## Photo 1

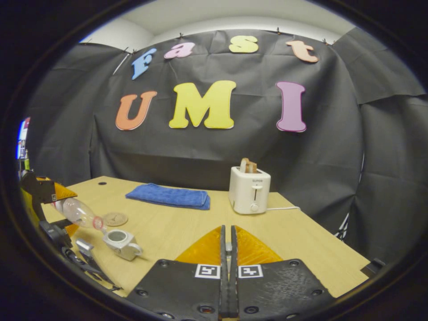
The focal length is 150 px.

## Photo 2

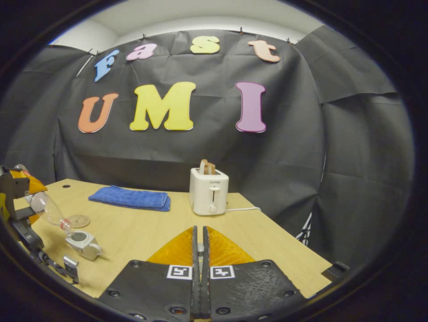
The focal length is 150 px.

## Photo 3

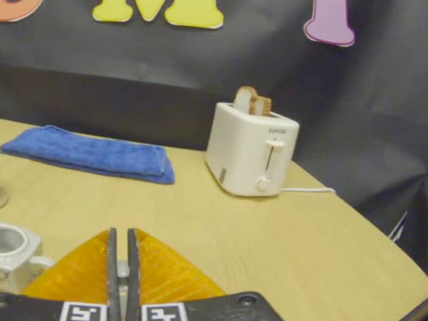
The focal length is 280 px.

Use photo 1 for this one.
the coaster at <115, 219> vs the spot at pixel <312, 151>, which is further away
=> My answer is the spot at pixel <312, 151>.
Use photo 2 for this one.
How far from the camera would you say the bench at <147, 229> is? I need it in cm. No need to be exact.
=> About 35 cm from the camera.
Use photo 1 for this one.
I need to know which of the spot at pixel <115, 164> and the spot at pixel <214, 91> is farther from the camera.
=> The spot at pixel <115, 164> is deeper.
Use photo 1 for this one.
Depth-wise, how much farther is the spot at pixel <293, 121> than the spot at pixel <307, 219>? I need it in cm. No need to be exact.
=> Close to 21 cm.
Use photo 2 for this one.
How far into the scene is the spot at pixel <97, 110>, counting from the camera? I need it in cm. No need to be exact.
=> It's 66 cm away.
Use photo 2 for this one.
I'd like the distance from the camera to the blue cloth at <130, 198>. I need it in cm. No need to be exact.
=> The camera is 52 cm from the blue cloth at <130, 198>.
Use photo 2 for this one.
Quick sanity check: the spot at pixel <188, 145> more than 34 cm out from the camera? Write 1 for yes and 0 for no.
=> 1
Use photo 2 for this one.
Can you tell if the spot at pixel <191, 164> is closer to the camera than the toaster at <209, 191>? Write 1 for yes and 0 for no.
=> 0
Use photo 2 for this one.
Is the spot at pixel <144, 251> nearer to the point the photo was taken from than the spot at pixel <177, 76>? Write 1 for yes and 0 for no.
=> 1
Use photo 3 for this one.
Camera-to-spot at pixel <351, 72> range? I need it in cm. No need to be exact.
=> Looks like 65 cm.
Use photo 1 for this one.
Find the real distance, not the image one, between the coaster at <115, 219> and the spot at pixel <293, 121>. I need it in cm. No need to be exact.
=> The distance is about 87 cm.
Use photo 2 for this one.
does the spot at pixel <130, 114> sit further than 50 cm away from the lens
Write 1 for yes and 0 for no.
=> 1
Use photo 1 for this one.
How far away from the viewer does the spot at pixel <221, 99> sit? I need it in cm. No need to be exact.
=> The depth is 71 cm.
